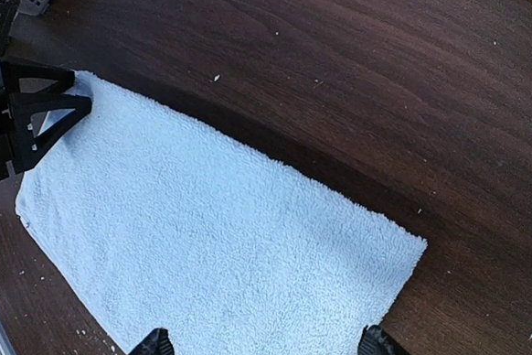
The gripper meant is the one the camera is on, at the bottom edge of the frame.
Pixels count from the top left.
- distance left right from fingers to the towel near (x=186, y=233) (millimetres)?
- 48 millimetres left
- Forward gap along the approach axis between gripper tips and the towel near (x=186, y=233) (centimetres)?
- 9.3 centimetres
